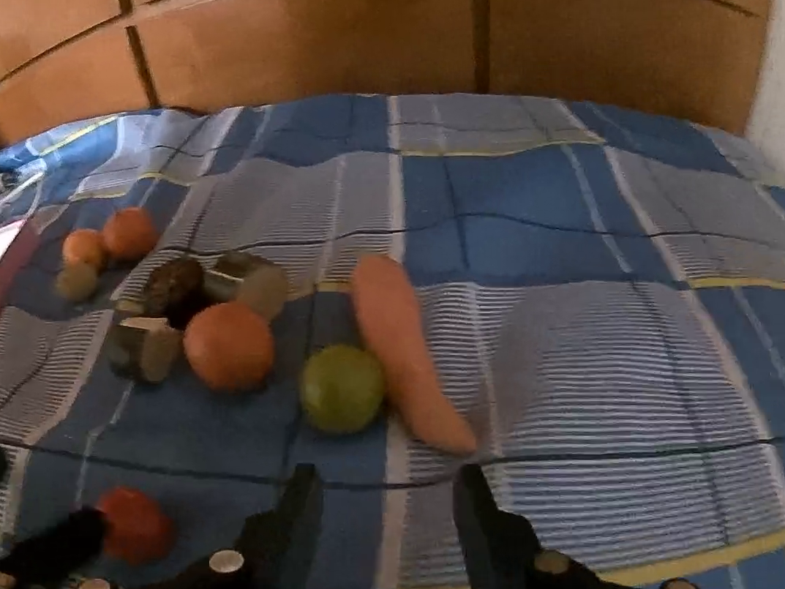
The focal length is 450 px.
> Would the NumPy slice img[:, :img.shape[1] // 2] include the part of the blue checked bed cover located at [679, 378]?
no
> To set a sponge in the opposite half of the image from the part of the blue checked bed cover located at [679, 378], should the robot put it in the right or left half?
left
